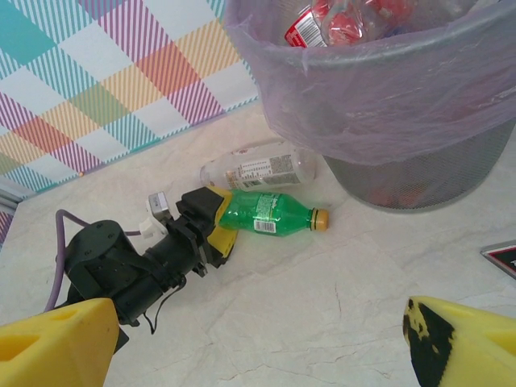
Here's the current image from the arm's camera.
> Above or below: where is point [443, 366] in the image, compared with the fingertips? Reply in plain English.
Point [443, 366] appears below the fingertips in the image.
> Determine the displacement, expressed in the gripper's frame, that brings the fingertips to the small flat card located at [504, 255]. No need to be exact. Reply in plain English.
Measured from the fingertips in the gripper's own frame, the small flat card located at [504, 255] lies 26 centimeters right, 13 centimeters down and 20 centimeters forward.
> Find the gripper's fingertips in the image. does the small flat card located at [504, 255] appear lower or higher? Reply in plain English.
The small flat card located at [504, 255] is higher in the image.
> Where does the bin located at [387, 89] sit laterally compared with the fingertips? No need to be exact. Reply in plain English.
The lateral shift required before the jaws line up with the bin located at [387, 89] is 8 centimeters right.
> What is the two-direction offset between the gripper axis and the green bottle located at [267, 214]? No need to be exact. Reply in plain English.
The alignment correction needed for the green bottle located at [267, 214] in the gripper's own frame is 1 centimeter right and 14 centimeters down.
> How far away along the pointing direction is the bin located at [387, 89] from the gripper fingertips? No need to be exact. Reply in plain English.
Moving straight along its axis, the tool tip reaches the level of the bin located at [387, 89] after 13 centimeters.
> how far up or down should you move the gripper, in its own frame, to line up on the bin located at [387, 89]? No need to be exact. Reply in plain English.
The TCP, moving up or down in the gripper's own frame to center on the bin located at [387, 89], needs to go 5 centimeters up.
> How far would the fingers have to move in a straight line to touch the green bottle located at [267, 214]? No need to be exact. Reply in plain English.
The gap from the gripper tips to the green bottle located at [267, 214] is around 34 centimeters.
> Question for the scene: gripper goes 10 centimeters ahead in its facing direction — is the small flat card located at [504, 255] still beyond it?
yes
